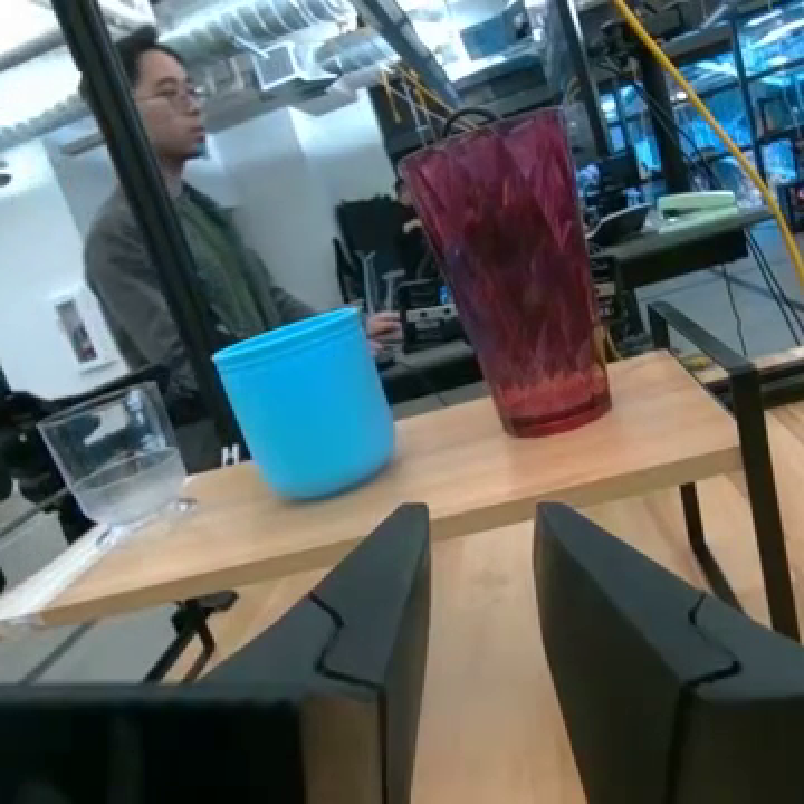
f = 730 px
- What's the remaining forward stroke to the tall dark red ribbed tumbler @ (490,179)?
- 0.275 meters along the approach axis.
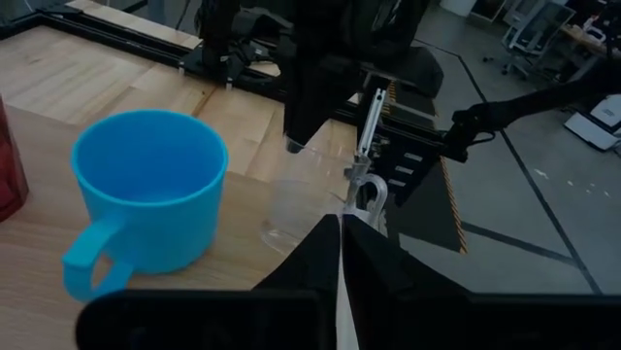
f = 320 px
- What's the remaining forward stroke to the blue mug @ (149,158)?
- 0.131 meters along the approach axis.
